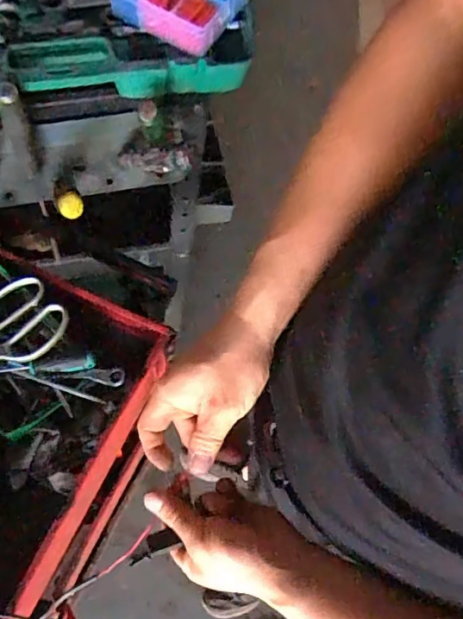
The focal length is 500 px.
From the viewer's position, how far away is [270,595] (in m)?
0.339

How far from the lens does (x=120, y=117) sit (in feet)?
2.355

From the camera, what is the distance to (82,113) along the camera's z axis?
0.696 metres

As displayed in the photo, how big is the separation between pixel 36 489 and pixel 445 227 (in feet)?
1.637

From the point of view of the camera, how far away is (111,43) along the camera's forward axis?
68.6 centimetres

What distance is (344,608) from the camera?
0.321 metres

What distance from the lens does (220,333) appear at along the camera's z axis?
39.0 centimetres

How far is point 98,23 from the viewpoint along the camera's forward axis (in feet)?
2.281

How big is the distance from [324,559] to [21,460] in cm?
39.4

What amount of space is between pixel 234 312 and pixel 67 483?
1.043ft

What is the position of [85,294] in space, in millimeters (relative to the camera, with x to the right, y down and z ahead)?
(-188, -12, 651)

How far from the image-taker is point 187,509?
37.8cm

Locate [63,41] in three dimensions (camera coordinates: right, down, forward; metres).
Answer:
(-0.204, -0.294, 0.675)

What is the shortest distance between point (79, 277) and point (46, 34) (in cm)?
36.5

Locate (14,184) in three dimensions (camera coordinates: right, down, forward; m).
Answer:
(-0.288, -0.152, 0.693)

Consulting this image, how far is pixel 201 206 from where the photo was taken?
1.025m
